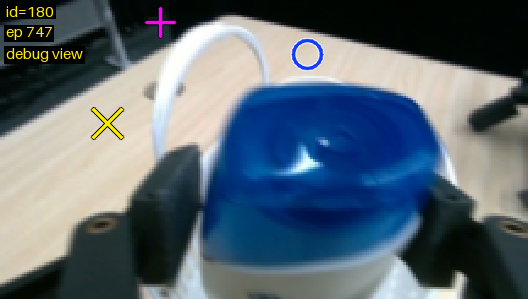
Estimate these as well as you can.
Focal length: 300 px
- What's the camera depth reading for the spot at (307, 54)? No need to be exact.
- 43 centimetres
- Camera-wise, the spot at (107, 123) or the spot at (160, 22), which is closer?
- the spot at (107, 123)
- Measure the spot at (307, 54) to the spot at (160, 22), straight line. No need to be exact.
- 197 centimetres
